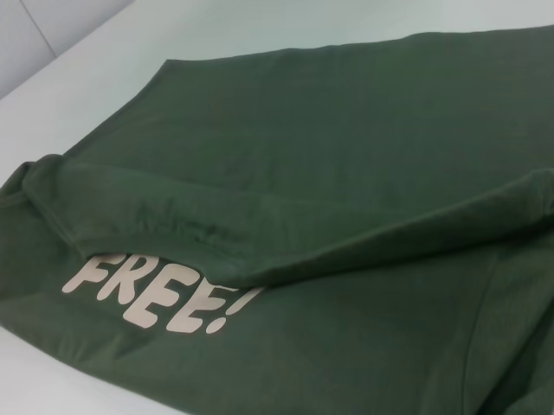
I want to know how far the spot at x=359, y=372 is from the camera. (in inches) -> Approx. 10.2in
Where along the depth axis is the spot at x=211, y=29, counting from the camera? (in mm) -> Approx. 765mm
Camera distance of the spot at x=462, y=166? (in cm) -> Approx. 35.7cm
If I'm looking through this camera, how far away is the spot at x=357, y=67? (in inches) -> Approx. 20.6in
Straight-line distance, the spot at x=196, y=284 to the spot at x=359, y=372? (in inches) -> Approx. 5.5in
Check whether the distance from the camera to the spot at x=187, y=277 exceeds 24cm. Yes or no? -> Yes
